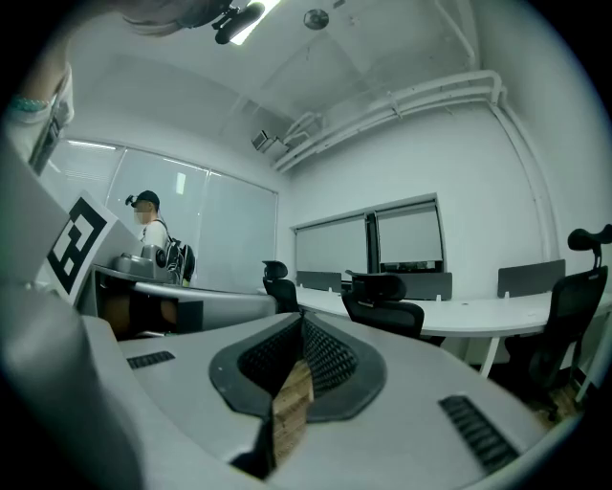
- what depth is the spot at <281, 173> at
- Roughly 8.2 ft.
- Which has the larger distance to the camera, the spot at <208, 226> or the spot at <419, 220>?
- The more distant is the spot at <208, 226>.
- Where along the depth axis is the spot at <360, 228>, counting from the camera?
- 5.8 ft or so.
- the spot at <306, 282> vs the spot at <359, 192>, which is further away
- The spot at <306, 282> is further away.
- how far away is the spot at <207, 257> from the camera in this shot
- It's roughly 5.2 ft from the lens.
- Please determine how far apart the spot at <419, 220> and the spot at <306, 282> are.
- Roughly 5.3 ft.
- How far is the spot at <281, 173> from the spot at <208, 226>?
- approx 5.2 ft
